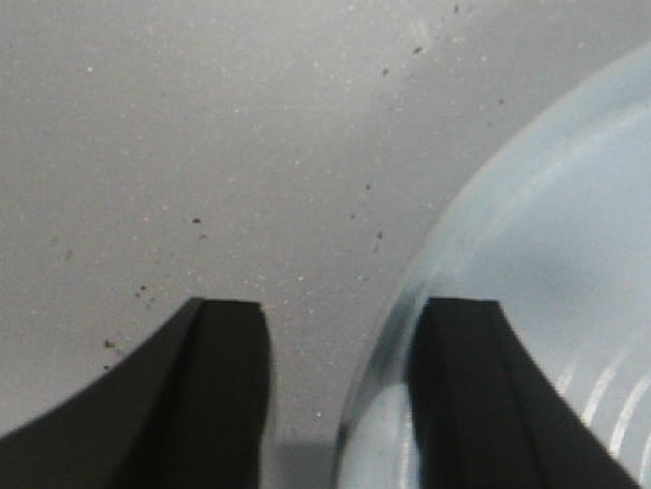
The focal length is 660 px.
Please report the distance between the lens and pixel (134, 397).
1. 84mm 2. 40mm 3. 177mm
1

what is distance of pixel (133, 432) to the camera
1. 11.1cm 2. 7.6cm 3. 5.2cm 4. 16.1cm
2

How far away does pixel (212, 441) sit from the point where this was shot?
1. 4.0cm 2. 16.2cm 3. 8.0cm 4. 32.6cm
3

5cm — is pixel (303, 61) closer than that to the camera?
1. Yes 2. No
2

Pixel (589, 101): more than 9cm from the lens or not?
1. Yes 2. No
1

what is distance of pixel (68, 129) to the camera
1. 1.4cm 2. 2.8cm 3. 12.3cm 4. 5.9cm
3

